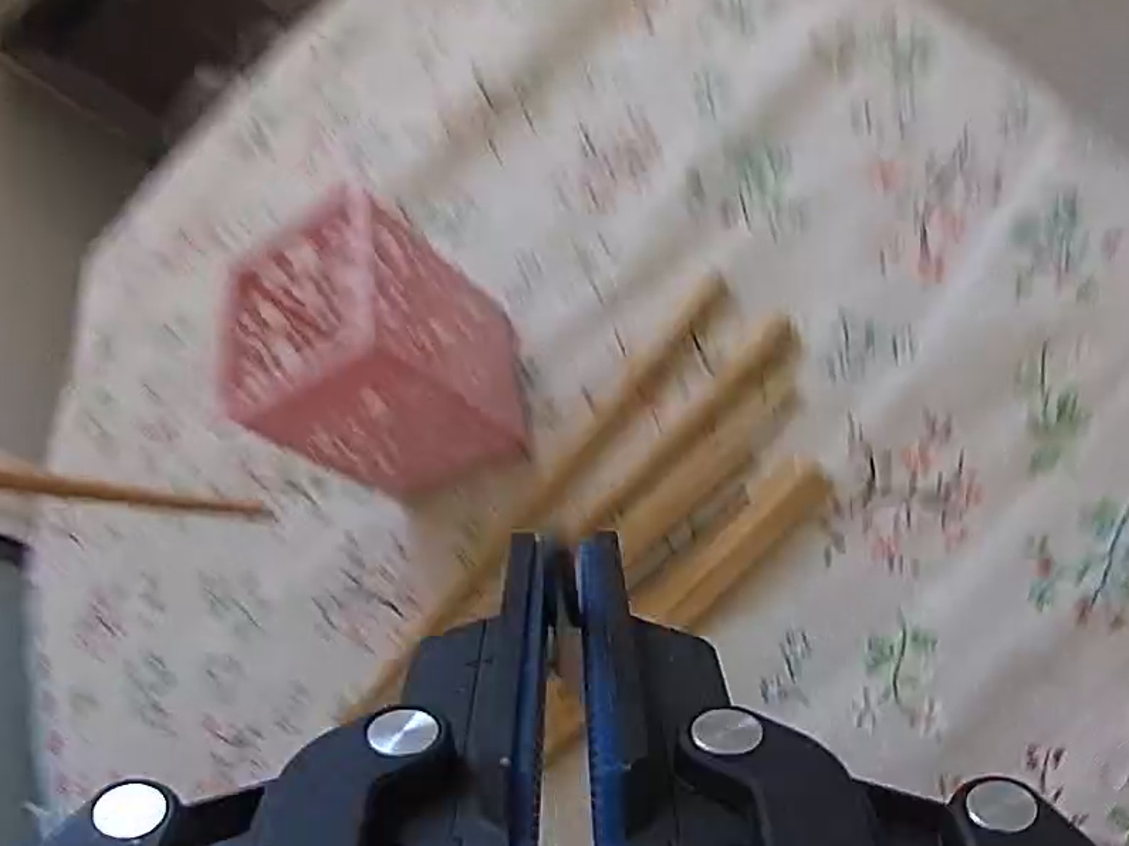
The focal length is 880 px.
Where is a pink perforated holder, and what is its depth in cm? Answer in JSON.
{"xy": [369, 354], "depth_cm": 26.4}
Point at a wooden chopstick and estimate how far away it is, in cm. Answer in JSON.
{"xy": [709, 297], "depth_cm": 32.9}
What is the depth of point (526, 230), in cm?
39.6
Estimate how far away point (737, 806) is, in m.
0.067
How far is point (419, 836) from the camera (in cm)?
6.5
